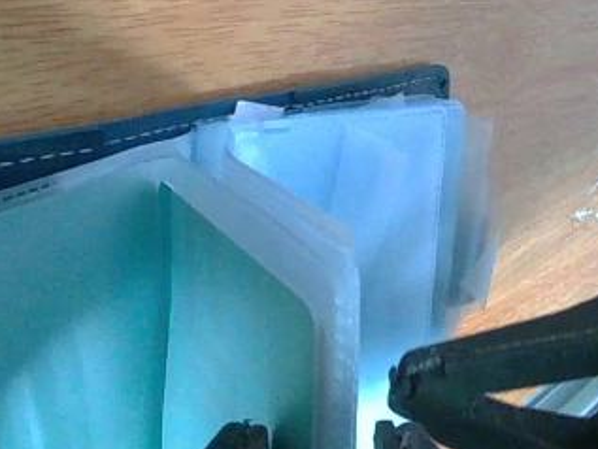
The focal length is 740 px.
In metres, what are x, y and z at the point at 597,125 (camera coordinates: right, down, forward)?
(0.113, -0.037, 0.274)

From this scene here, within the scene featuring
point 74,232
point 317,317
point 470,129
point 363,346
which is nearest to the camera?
point 317,317

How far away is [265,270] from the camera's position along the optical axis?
9.5 centimetres

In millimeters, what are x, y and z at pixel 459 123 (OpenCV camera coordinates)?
(39, -24, 176)

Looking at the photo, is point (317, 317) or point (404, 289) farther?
point (404, 289)

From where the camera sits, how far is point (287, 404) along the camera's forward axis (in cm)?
9.2

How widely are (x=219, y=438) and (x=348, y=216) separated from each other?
0.246ft

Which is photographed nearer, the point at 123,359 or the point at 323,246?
the point at 323,246

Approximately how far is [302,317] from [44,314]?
47mm

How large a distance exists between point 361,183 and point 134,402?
6.2cm

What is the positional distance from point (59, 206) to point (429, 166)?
8.8cm

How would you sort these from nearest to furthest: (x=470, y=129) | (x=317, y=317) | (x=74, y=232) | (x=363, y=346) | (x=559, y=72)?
(x=317, y=317) < (x=74, y=232) < (x=363, y=346) < (x=470, y=129) < (x=559, y=72)

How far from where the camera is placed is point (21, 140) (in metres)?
0.108

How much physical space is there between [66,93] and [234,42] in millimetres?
34

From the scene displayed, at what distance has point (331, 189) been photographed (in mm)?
149

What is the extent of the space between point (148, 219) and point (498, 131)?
0.131m

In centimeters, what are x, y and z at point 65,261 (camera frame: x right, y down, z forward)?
(-3.5, 0.6, 11.3)

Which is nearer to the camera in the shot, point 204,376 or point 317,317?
point 317,317

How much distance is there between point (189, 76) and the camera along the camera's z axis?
0.420 ft

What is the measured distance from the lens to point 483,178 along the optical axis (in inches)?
8.24

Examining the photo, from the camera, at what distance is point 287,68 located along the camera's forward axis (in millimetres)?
145

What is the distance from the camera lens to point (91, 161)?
0.117 metres

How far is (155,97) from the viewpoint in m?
0.124
